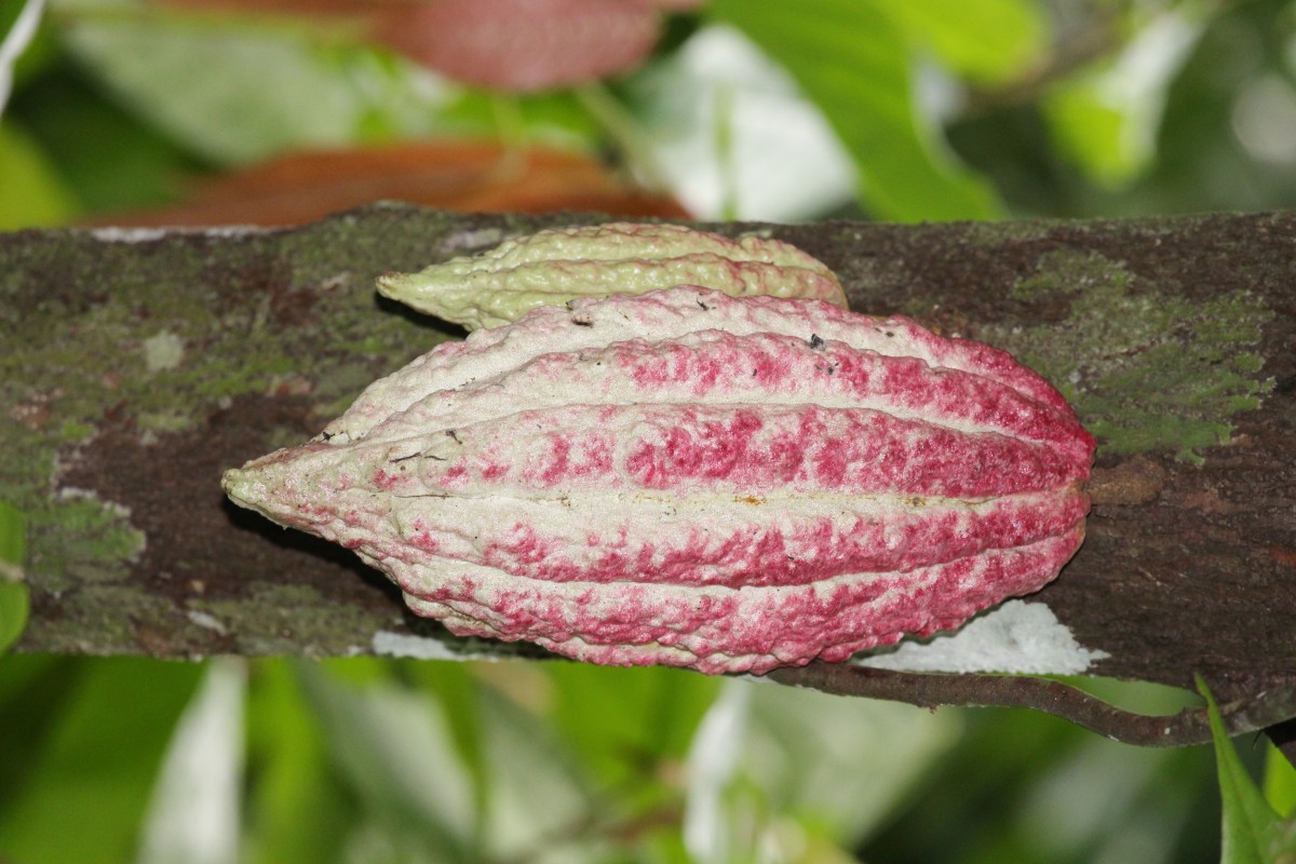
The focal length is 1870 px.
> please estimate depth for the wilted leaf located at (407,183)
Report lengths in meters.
0.585 m.
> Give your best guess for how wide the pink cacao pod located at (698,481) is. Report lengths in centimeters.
6.9 cm.
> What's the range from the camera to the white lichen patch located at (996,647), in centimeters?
37.7 cm.
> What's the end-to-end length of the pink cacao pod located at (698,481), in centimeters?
15.8 cm.
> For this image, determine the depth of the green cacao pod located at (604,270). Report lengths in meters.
0.357 m.
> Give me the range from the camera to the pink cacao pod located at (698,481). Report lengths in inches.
13.2 in.
